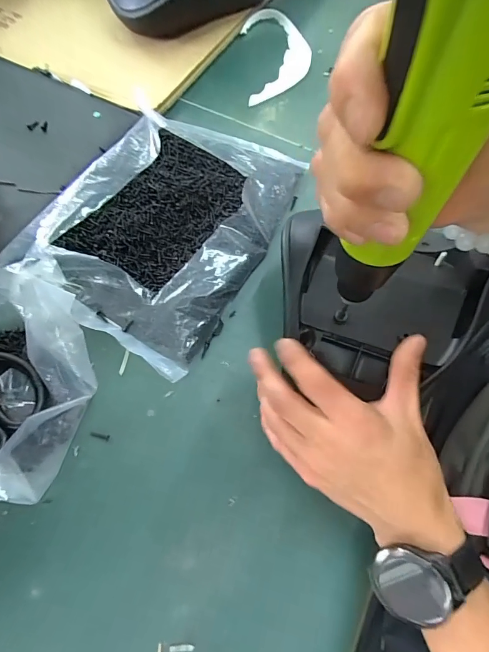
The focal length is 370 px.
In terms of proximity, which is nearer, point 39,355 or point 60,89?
point 39,355

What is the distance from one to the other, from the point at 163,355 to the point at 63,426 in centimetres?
10.5

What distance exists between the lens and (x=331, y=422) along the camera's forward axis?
9.69 inches

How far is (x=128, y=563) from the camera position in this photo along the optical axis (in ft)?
0.946

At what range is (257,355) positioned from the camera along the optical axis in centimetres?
28.1

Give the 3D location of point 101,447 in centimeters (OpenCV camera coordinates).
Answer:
(-12.5, 10.7, 31.6)

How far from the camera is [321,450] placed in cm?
25.2

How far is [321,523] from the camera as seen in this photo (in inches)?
11.96

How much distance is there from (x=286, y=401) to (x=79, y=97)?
46.3cm

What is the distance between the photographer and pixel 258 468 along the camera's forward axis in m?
0.324

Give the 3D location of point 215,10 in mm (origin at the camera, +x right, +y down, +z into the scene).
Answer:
(-43, -448, 542)

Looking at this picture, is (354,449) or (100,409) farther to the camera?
(100,409)

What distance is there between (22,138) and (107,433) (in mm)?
361

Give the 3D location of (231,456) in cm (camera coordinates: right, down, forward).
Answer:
(-1.2, 11.8, 32.9)

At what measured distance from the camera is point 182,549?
0.299 metres

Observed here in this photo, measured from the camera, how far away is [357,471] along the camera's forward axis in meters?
0.245

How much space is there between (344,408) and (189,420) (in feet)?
0.495

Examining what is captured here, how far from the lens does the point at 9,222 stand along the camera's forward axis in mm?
389

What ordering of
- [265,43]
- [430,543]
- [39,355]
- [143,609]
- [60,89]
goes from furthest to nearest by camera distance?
[265,43], [60,89], [39,355], [143,609], [430,543]

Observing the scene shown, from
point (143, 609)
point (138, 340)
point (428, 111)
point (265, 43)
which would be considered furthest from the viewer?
point (265, 43)

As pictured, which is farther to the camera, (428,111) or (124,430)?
(124,430)

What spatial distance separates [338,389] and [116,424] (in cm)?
19.9

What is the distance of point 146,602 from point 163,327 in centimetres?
22.3
